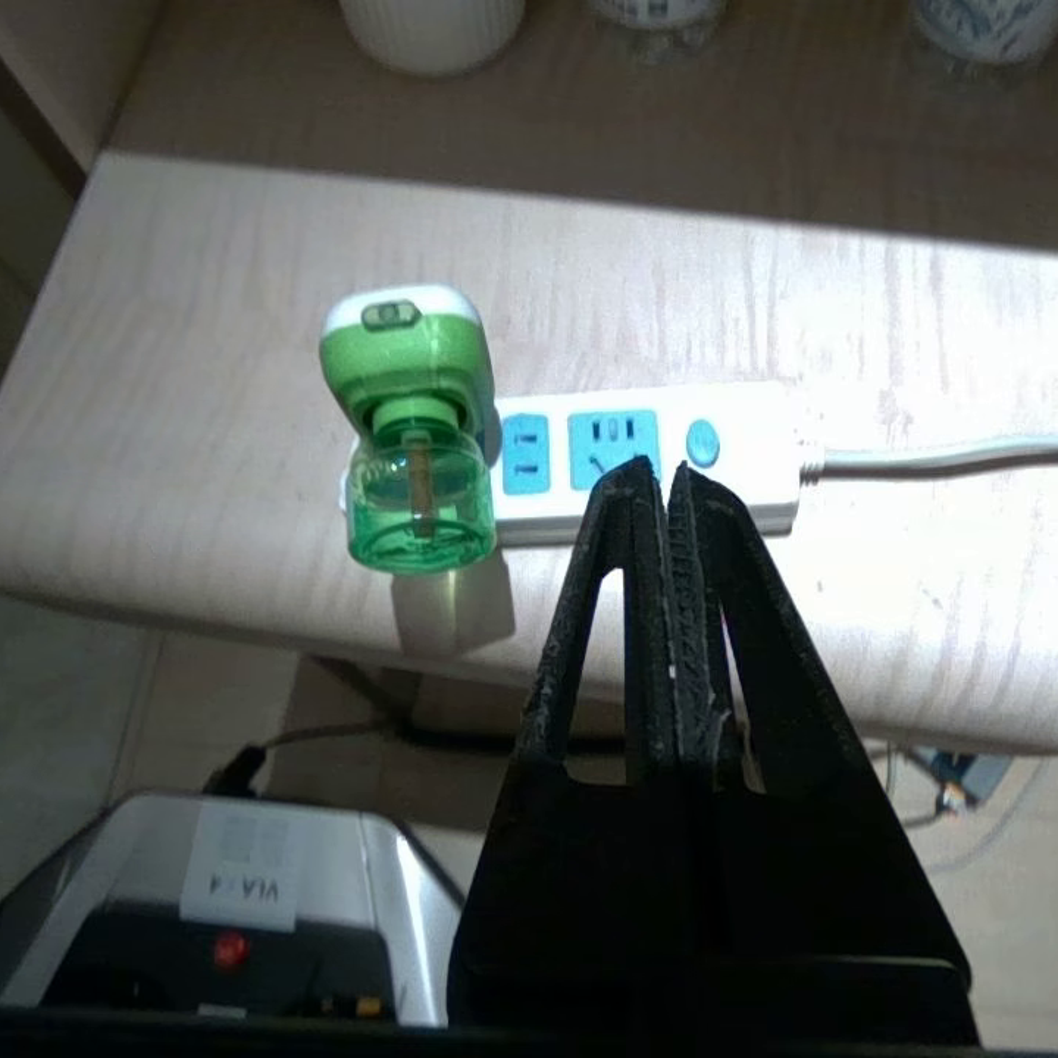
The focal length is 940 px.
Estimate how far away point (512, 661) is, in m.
0.38
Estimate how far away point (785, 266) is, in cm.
40.9
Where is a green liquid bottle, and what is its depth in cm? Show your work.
Location: (406, 340)
Edge pixels: (394, 289), (437, 572)
Size in the image = √((437 - 394)² + (572 - 289)²) = 286 px
Actual size ≈ 8.9 cm
Depth = focal length × actual size / size in the image = 940 × 8.9 / 286 = 29.3 cm
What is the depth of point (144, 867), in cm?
82.7
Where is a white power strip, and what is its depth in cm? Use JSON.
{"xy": [719, 428], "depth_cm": 35.1}
